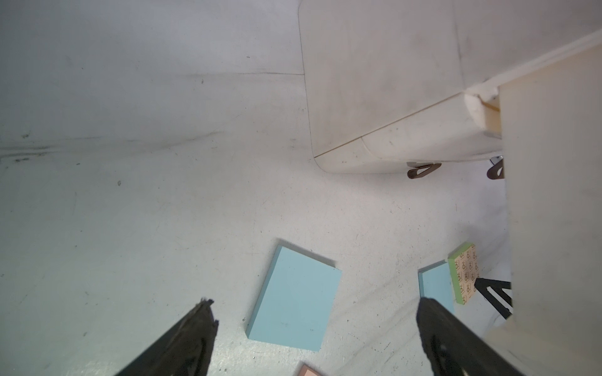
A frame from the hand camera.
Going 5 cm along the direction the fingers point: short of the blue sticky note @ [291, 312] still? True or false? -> True.
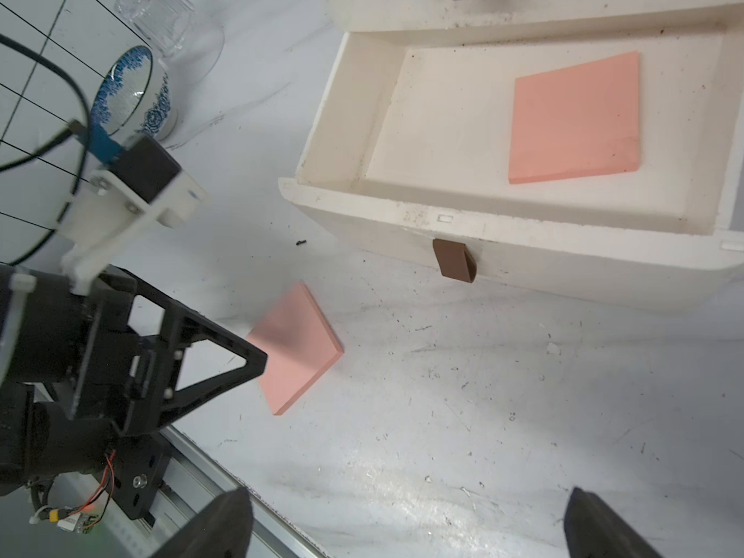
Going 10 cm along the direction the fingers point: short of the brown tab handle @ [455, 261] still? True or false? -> True.
